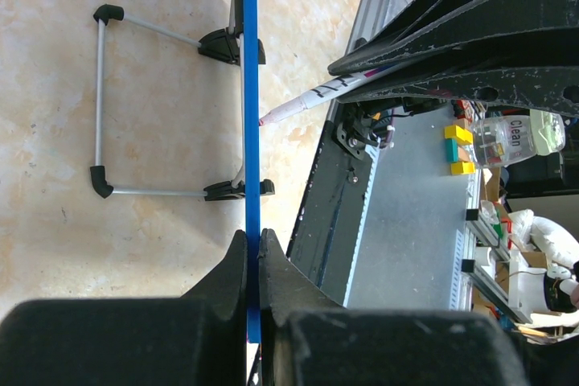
What direction, left or right, puts the gripper in line with the marker @ (313, 98)? -> Right
Give me the depth of the marker @ (313, 98). Roughly is fine. -> 20 cm
